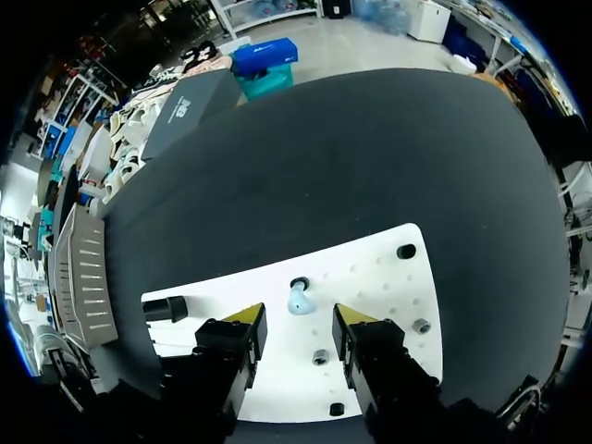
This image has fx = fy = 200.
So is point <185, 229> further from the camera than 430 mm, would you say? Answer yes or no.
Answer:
No
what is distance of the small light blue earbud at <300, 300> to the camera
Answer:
~111 mm
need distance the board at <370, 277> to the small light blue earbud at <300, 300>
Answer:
~55 mm
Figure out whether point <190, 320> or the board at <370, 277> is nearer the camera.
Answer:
The board at <370, 277>
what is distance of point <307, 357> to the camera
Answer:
~130 mm
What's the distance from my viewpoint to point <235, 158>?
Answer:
~178 mm
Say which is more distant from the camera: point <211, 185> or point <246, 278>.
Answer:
Point <211, 185>
